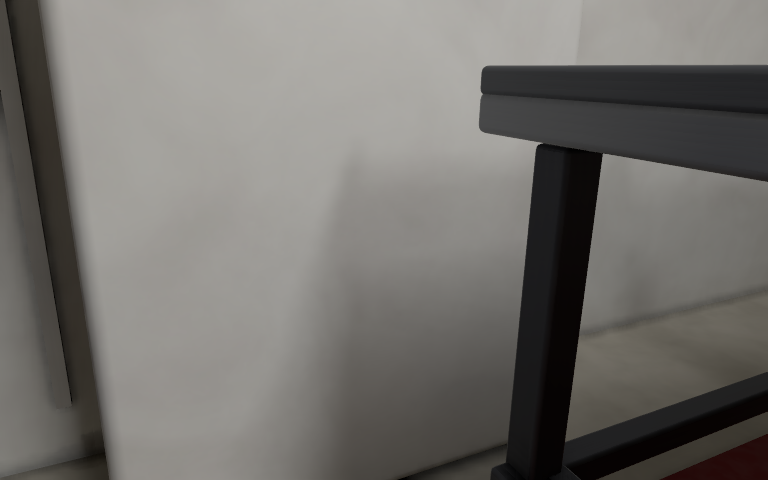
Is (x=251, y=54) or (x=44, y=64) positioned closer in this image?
(x=251, y=54)

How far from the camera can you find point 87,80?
29.99 inches

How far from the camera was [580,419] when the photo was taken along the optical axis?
1.47m

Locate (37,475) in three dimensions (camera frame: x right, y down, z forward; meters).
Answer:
(-0.768, 0.522, 1.233)

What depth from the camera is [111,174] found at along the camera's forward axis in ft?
2.65

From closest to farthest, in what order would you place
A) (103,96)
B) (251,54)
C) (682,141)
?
(682,141), (103,96), (251,54)

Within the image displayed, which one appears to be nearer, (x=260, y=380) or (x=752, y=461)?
(x=260, y=380)

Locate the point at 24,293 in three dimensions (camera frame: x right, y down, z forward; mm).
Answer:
(-742, 110, 1148)

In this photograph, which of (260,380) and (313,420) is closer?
(260,380)

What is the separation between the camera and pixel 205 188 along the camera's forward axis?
87.0cm

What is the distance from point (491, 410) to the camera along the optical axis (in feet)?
4.22

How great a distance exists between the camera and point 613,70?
0.49 meters

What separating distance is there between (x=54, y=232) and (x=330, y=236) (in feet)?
1.98

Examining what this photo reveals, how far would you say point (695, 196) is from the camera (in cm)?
201.7

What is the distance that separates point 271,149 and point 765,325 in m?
2.02

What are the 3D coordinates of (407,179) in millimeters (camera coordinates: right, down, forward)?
(43, -111, 1024)

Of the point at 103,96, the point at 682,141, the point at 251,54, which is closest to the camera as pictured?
the point at 682,141

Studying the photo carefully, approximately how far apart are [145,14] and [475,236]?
699mm

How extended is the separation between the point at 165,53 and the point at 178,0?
0.07 meters

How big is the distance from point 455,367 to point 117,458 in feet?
2.18

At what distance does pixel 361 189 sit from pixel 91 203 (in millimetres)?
427

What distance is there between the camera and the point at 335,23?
0.89 meters

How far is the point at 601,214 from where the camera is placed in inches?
72.00
